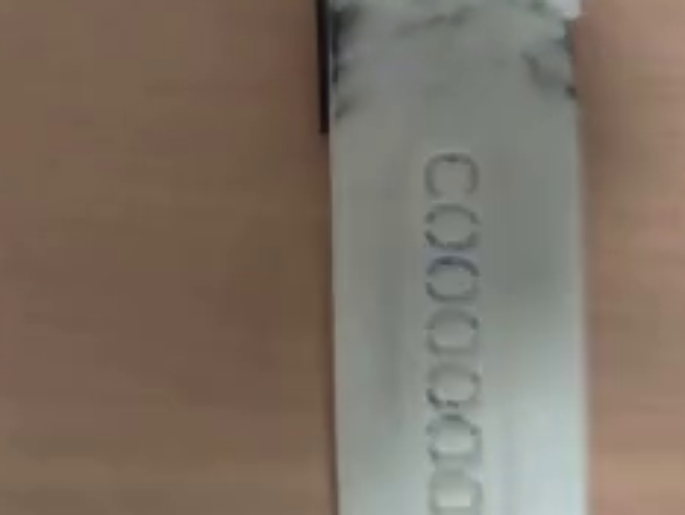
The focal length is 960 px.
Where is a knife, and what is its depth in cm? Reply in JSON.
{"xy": [448, 80], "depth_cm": 17.8}
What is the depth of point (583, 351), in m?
0.180
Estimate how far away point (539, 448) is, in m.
0.172
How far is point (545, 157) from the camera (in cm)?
18.0
